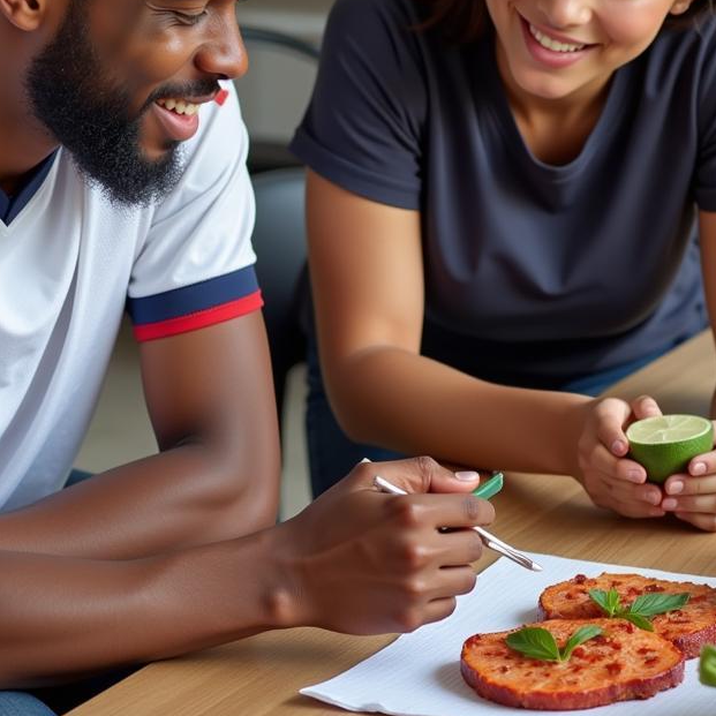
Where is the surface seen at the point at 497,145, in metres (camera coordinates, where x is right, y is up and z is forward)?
(0.16, 0.24, 1.91)

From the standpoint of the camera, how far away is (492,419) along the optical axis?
1.61m

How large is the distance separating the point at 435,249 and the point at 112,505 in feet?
2.05

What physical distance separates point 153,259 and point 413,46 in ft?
1.62

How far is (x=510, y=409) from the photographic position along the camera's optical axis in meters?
1.60

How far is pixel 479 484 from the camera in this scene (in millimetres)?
1431

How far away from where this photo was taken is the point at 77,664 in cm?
120

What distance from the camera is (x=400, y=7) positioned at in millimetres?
1910

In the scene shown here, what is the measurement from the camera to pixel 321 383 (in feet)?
7.07

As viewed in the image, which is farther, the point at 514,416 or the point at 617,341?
the point at 617,341

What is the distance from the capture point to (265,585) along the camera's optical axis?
1.20 metres

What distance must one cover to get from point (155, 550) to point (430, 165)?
64 cm

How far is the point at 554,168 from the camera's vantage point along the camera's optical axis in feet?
6.21

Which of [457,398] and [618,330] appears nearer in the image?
[457,398]

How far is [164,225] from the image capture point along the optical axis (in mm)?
1559

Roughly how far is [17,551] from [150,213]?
1.27 ft

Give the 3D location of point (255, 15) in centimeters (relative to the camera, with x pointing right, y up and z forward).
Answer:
(-27, 89, 444)

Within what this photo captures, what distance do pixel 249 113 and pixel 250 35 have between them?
1.99m

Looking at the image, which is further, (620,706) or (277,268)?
(277,268)

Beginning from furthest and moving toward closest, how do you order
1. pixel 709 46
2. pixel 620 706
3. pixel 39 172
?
1. pixel 709 46
2. pixel 39 172
3. pixel 620 706

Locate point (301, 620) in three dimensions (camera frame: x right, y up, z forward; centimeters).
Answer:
(-4, -18, 119)

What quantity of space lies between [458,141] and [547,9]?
0.23 meters

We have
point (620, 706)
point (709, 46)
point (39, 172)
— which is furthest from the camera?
point (709, 46)
